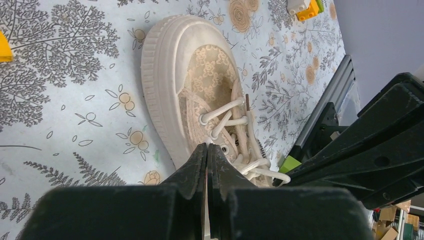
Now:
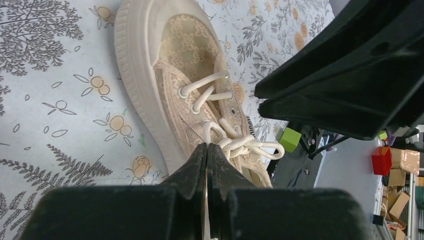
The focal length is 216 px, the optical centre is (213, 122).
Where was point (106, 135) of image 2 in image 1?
[125, 148]
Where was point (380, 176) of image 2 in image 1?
[372, 212]
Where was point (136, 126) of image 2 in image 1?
[153, 142]
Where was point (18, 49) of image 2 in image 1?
[62, 63]
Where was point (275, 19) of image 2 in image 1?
[290, 51]
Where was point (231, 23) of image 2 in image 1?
[250, 52]
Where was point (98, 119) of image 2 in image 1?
[121, 132]
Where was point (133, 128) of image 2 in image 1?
[150, 144]
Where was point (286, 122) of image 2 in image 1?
[289, 150]
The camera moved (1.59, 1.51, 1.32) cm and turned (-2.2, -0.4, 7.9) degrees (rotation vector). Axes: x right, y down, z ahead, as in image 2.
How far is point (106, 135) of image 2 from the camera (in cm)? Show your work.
In image 1: (125, 148)
Lens distortion: small
With the camera's turn undone = (125, 148) rotated by (2.2, 0.4, -7.9) degrees = (131, 151)
Shift in x = 131 - 106 = 25 px
Pixels from centre = 131 - 213 = -82 px
Depth = (focal length * move right - pixels from centre * move ahead) / shift = (216 * 1.59 - (-82) * 1.32) / 25 = (343.44 - (-108.24)) / 25 = 451.68 / 25 = 18.1 cm
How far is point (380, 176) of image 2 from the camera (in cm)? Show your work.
In image 1: (372, 212)
Lens distortion: small
With the camera's turn undone = (372, 212) rotated by (2.2, 0.4, -7.9) degrees = (382, 180)
Shift in y = 180 - 176 = 4 px, too small to triangulate
Estimated depth ≈ 73.7 cm
